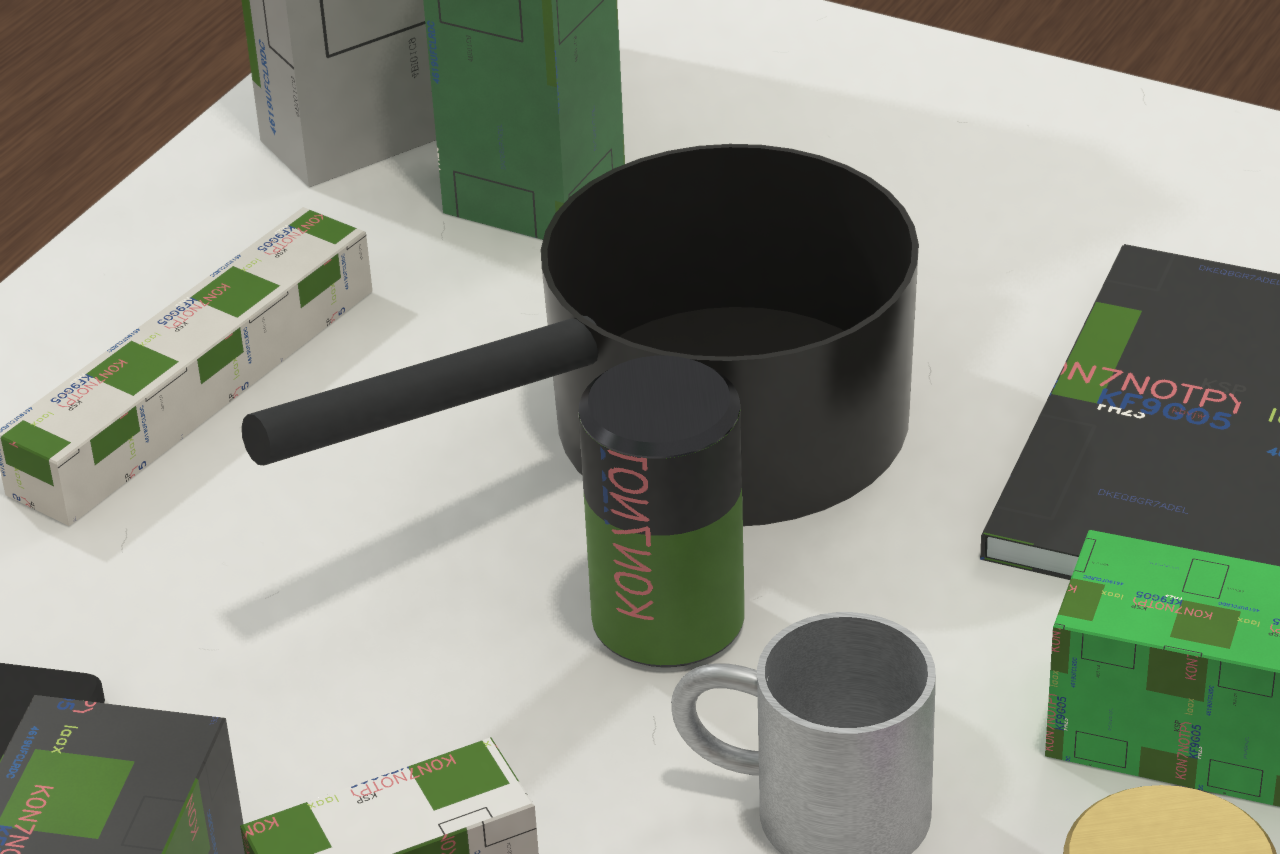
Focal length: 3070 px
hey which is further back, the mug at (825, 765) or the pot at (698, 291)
The pot is more distant.
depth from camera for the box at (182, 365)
It's roughly 142 centimeters from the lens.
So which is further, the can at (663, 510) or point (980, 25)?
That's point (980, 25).
